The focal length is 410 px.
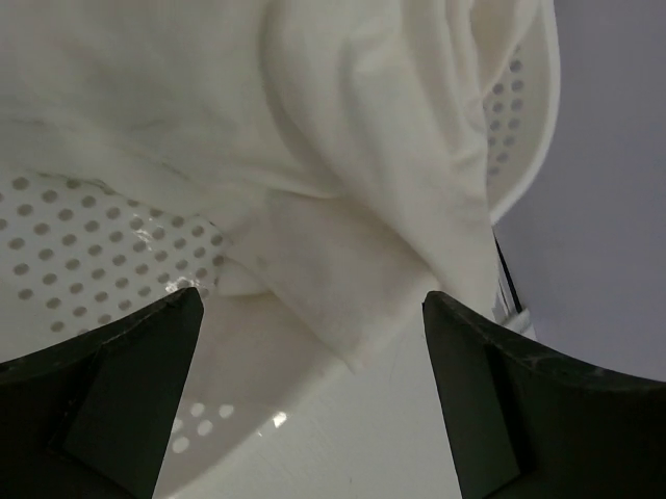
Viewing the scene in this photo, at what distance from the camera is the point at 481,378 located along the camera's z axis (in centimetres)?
9.5

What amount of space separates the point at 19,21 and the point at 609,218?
0.380 m

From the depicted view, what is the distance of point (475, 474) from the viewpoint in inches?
3.88

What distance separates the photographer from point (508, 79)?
27.7cm

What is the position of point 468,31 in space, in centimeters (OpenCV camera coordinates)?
(9.0, -13.8, 25.2)

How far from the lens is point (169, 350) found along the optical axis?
0.122m

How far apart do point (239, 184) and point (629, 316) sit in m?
0.342

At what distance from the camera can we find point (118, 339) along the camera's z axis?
0.095m

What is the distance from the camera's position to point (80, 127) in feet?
0.632

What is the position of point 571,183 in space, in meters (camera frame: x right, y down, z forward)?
(0.191, -0.054, 0.313)

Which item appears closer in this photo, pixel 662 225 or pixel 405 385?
pixel 662 225

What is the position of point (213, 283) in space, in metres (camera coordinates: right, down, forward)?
(-0.067, 0.018, 0.246)

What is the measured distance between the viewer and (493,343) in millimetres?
93

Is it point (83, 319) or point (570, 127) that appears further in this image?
point (570, 127)

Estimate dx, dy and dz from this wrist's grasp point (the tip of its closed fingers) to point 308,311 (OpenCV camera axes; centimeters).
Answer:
(-0.6, 2.3, 13.5)

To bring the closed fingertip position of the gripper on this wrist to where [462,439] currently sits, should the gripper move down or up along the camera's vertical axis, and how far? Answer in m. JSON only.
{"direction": "down", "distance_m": 0.033}

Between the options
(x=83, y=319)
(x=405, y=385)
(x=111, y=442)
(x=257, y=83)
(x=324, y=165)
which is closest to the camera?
(x=111, y=442)

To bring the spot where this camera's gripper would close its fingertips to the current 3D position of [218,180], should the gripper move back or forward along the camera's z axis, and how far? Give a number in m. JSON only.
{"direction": "forward", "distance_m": 0.080}

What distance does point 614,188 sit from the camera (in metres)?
0.290

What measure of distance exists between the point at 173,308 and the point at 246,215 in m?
0.133

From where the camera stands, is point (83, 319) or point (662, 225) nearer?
point (83, 319)

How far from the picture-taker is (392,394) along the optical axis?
0.341 m

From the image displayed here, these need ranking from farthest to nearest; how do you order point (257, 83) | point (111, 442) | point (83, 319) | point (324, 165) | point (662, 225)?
1. point (662, 225)
2. point (324, 165)
3. point (257, 83)
4. point (83, 319)
5. point (111, 442)

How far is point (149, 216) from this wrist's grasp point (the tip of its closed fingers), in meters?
0.116

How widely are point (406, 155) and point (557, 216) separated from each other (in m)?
0.176

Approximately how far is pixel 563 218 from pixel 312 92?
0.780 feet

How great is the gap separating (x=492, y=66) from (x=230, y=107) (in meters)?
0.168
